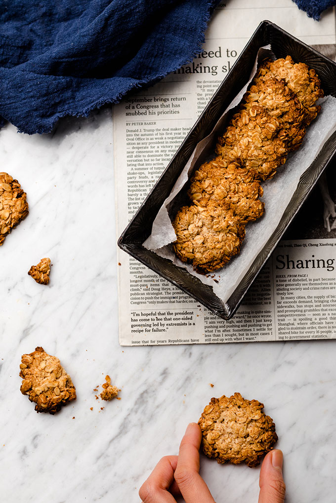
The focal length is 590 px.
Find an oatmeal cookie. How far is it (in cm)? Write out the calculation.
Position in the image: (236, 431)
Opposite edges: (201, 416), (273, 445)
Size in the image = √((273 - 201)² + (445 - 416)²) = 78 px
True size ≈ 5.2 cm
Depth = focal length · true size / size in the image = 590 · 5.2 / 78 = 39.3 cm
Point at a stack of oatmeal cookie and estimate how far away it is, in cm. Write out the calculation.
Position in the image: (246, 162)
Opposite edges: (189, 262), (302, 63)
Size in the image = √((302 - 189)² + (262 - 63)²) = 229 px
True size ≈ 14.7 cm
Depth = focal length · true size / size in the image = 590 · 14.7 / 229 = 37.9 cm
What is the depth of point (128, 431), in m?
0.412
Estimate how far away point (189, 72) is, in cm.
41.1
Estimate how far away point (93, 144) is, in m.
0.415
